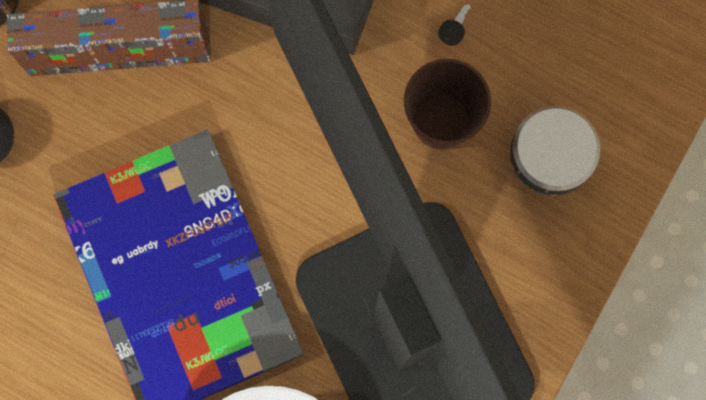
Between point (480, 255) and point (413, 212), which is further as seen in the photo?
point (480, 255)

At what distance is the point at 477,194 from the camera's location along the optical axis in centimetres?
128.9

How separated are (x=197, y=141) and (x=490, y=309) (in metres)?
0.331

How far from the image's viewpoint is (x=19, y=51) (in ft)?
4.019

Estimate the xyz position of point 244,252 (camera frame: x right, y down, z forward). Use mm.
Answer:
(-105, 50, 1259)

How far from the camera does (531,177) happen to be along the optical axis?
1.258 m

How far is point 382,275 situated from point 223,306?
157mm

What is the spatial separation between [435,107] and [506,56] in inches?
3.59

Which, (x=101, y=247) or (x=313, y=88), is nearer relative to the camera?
(x=313, y=88)

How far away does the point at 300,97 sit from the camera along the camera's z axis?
4.286 ft

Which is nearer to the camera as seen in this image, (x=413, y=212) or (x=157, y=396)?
(x=413, y=212)

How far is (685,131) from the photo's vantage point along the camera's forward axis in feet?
4.268

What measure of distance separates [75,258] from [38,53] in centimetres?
20.3

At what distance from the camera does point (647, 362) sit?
1.923 metres

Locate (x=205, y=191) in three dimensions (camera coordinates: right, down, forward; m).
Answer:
(-0.145, -0.009, 1.269)

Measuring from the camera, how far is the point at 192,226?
1.263 meters

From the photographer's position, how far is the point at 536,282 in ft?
4.181

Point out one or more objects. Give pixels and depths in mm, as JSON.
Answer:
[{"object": "book", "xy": [177, 273], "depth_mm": 1255}, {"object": "key", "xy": [454, 28], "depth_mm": 1316}]
